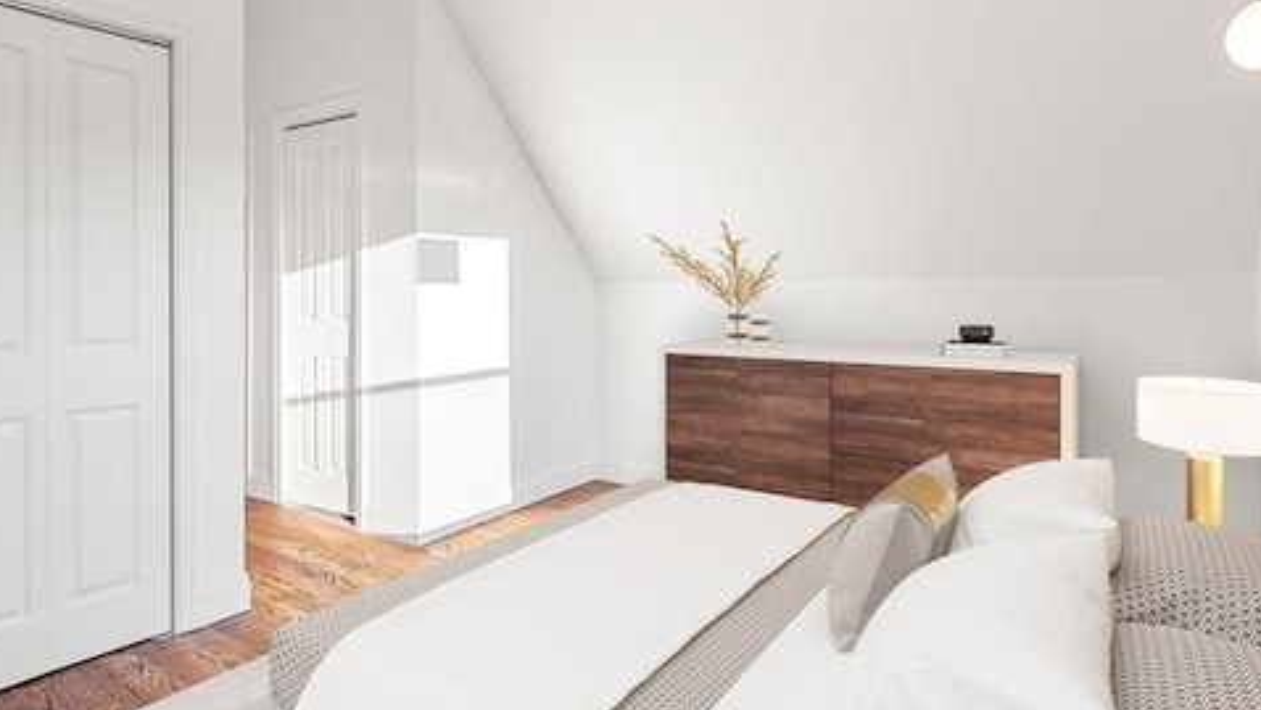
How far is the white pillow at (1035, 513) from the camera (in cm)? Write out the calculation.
Endpoints: (958, 509), (1120, 529)
Actual size ~ 32.4 cm
Size in pixels = sqrt((1120 - 958)**2 + (529 - 509)**2) = 163 px
Focal length ~ 820 px
Depth = focal length * actual size / size in pixels = 820 * 32.4 / 163 = 163.0 cm
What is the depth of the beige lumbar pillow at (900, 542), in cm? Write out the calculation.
Endpoints: (956, 476), (825, 610)
Actual size ~ 33.4 cm
Size in pixels = sqrt((956 - 825)**2 + (610 - 476)**2) = 187 px
Depth = focal length * actual size / size in pixels = 820 * 33.4 / 187 = 146.5 cm
